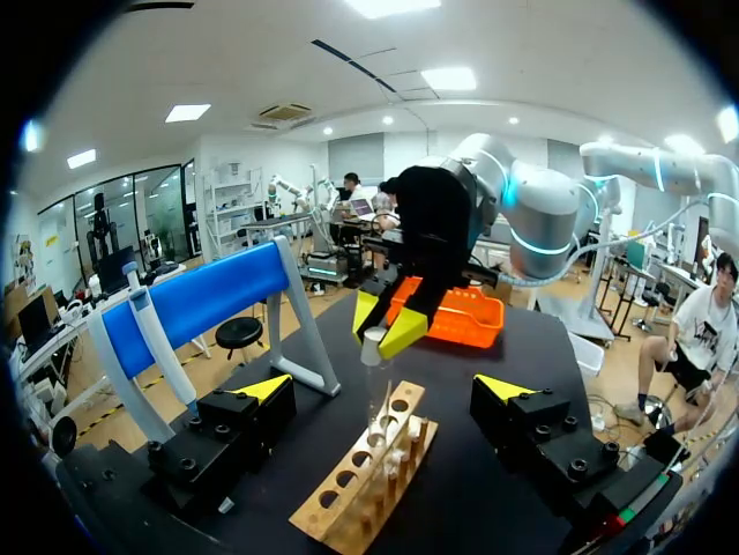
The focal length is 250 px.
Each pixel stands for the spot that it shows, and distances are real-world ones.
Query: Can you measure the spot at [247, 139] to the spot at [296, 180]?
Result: 1.69 metres
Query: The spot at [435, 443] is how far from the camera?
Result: 0.31 metres
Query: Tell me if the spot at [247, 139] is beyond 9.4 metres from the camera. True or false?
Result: false
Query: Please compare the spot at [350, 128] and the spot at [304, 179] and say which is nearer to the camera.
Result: the spot at [350, 128]
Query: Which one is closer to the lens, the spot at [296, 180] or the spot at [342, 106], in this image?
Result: the spot at [342, 106]
